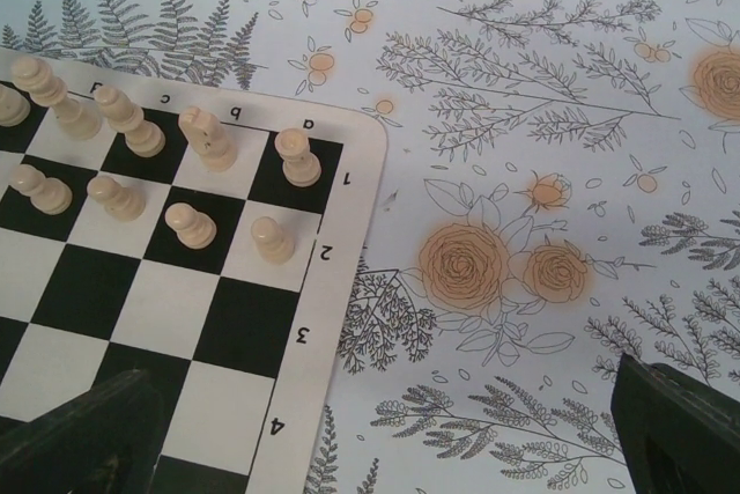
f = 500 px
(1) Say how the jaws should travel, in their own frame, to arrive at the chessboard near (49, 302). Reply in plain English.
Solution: Move the gripper 6.0 in left, 2.1 in down and 4.1 in forward.
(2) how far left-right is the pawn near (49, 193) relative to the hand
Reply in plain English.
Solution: It's 6.2 in left.
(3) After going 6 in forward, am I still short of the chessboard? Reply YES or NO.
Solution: NO
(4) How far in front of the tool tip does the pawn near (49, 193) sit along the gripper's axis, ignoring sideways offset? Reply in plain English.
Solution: Roughly 5.1 in ahead of the tips.
